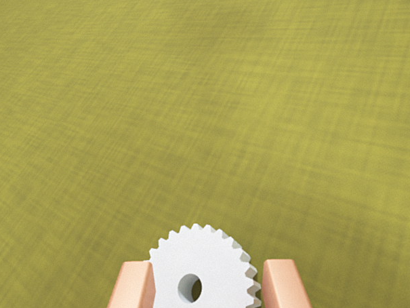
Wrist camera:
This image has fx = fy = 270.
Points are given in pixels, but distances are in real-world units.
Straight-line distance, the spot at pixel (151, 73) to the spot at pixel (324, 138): 16 centimetres.
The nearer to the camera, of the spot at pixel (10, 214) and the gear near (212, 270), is the gear near (212, 270).
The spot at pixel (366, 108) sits 15 centimetres from the camera.
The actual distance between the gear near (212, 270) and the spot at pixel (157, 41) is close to 23 centimetres.
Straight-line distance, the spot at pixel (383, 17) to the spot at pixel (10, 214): 31 centimetres.
